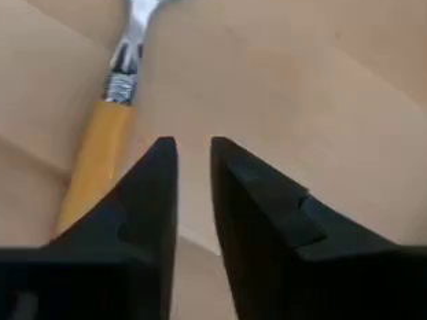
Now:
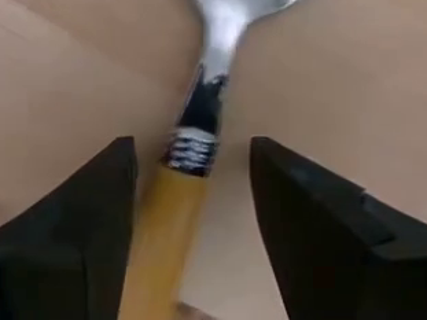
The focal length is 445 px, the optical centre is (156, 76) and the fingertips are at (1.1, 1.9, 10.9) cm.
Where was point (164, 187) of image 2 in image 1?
[103, 114]
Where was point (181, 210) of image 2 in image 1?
[115, 129]
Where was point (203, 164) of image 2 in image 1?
[129, 97]
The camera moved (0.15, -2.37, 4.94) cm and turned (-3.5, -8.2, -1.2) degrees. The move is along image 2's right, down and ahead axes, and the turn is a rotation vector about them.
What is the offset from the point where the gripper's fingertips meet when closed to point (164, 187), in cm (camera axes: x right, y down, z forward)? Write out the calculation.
In image 1: (103, 114)
Lens distortion: small
Without the rotation = (103, 114) rotated by (3.5, 8.2, 1.2) degrees = (167, 86)
Disparity in y = 86 - 187 = -101 px
Pixels from centre = 86 - 76 = 10 px
Depth = (focal length * move down - pixels from centre * move ahead) / disparity = (445 * (-2.37) - 10 * 4.94) / (-101) = (-1054.65 - 49.4) / (-101) = -1104.05 / (-101) = 10.9 cm
Right of the camera = (x - centre x) * depth / focal length = (164 - 156) * 10.9 / 445 = 0.2 cm
Down from the camera = (y - centre y) * depth / focal length = (187 - 76) * 10.9 / 445 = 2.7 cm
From the fingertips = (right, down, depth) - fingertips = (0.2, 2.7, 10.9) - (1.1, 1.9, 10.9) = (-0.9, 0.8, 0.0) cm
Between the fingers? yes
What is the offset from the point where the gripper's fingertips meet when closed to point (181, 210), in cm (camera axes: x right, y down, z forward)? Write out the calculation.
In image 1: (115, 129)
Lens distortion: small
Without the rotation = (115, 129) rotated by (3.5, 8.2, 1.2) degrees = (178, 101)
Disparity in y = 101 - 210 = -109 px
Pixels from centre = 101 - 76 = 25 px
Depth = (focal length * move down - pixels from centre * move ahead) / disparity = (445 * (-2.37) - 25 * 4.94) / (-109) = (-1054.65 - 123.5) / (-109) = -1178.15 / (-109) = 10.8 cm
Right of the camera = (x - centre x) * depth / focal length = (181 - 156) * 10.8 / 445 = 0.6 cm
Down from the camera = (y - centre y) * depth / focal length = (210 - 76) * 10.8 / 445 = 3.3 cm
From the fingertips = (right, down, depth) - fingertips = (0.6, 3.3, 10.8) - (1.1, 1.9, 10.9) = (-0.5, 1.4, -0.1) cm
Between the fingers? maybe
